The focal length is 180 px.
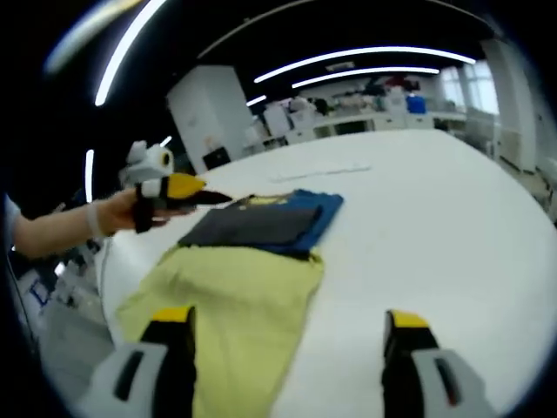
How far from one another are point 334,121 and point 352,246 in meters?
2.528

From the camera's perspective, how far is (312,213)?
0.288m

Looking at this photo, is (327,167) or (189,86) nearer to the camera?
(327,167)

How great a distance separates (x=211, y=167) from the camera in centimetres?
260.2

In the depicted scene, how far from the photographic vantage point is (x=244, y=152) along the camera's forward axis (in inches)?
112.11

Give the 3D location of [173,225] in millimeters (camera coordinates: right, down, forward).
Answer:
(-377, 5, 525)

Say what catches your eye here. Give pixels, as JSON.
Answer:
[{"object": "white desk", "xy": [452, 209]}]

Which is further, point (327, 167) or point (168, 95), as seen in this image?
point (168, 95)

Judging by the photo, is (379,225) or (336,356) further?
(379,225)

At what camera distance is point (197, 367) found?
0.416ft

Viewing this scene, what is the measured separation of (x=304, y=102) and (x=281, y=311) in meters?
4.637

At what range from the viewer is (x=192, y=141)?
8.588 ft

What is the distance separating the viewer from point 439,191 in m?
0.245

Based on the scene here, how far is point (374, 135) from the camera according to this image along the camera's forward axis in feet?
2.428

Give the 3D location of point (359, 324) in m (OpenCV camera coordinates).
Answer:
(0.064, 0.089, 0.136)

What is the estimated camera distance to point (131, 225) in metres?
0.215

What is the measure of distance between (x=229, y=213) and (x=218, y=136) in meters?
2.625

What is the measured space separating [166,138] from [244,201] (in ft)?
18.163
